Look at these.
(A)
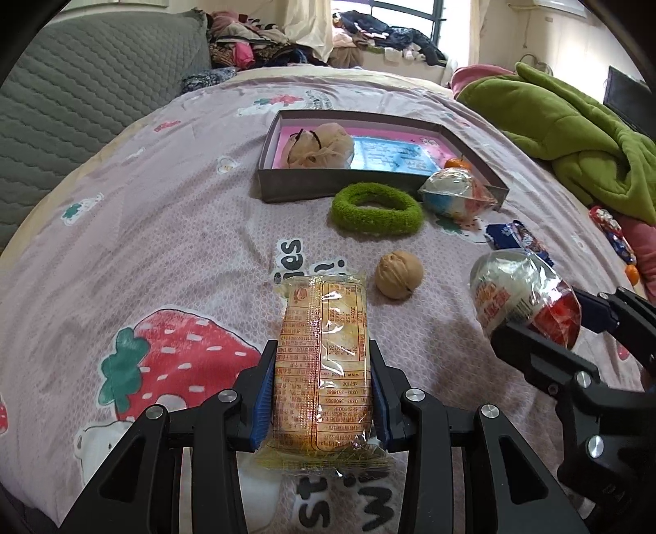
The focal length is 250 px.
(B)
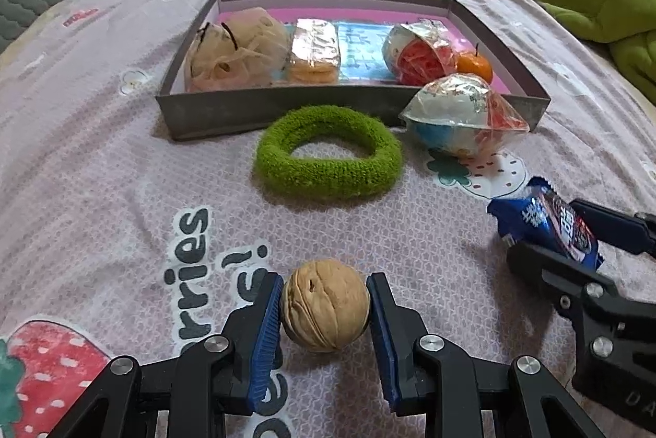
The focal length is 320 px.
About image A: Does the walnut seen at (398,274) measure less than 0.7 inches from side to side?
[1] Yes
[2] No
[2]
